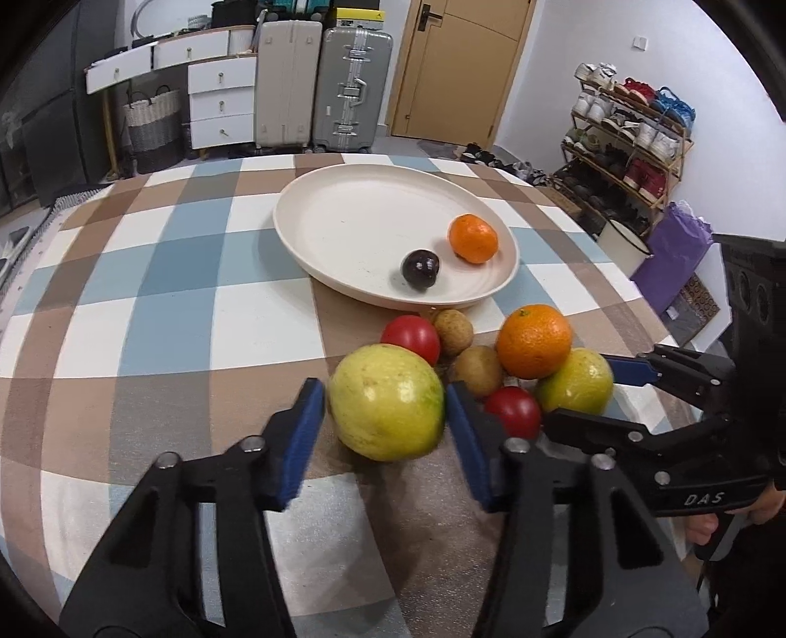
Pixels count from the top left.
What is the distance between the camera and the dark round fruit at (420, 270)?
23.3 cm
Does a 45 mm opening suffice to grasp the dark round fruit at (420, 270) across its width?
yes
